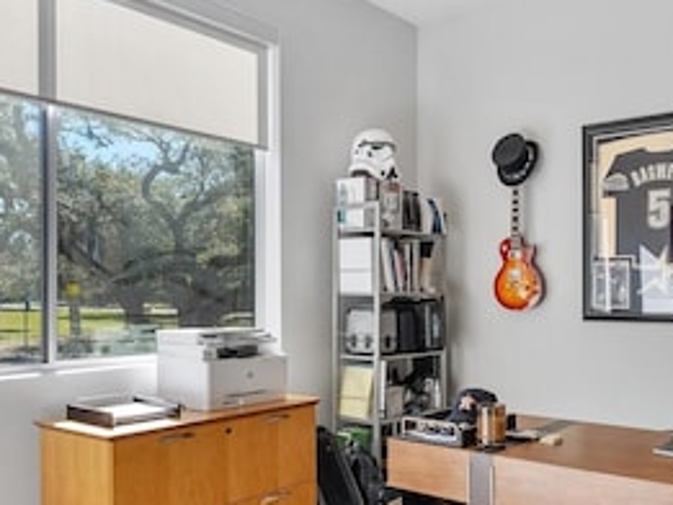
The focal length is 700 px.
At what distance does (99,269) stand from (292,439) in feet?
3.75

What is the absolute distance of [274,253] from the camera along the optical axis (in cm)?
395

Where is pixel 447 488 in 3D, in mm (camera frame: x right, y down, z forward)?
(358, 749, 2144)

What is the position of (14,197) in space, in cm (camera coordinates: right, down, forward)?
(-124, -21, 317)

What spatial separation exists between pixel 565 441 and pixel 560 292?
191 cm

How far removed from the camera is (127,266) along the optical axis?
11.5ft

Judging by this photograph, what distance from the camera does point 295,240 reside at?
4.03 m

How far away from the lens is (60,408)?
3128mm

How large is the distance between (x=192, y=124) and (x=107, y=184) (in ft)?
1.67

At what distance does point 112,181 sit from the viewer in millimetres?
3482

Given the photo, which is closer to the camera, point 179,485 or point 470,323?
point 179,485

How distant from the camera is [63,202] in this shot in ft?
10.8

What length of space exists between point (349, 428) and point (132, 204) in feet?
5.41

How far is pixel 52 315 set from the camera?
3217mm

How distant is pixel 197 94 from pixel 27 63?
773mm

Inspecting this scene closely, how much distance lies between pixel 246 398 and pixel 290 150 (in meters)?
1.46

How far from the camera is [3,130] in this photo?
316 cm

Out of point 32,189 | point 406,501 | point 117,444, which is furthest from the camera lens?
point 406,501

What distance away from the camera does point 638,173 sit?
3579 mm

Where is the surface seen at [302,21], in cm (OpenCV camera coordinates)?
(-14, -127, 409)

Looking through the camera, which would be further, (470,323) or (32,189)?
(470,323)

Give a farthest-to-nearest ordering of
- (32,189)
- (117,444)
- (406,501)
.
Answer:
(406,501) > (32,189) > (117,444)

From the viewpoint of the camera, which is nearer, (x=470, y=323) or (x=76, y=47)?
(x=76, y=47)
